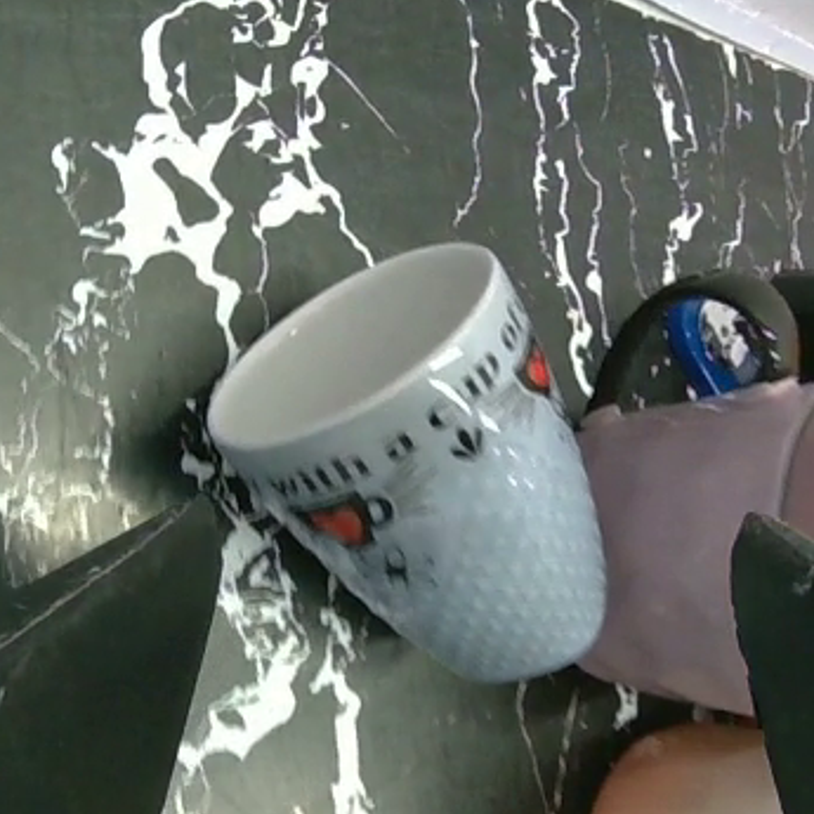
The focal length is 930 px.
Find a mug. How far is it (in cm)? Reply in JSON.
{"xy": [390, 421], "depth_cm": 16.3}
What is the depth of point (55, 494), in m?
0.19
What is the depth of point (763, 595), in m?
0.13
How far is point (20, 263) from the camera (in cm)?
18.5
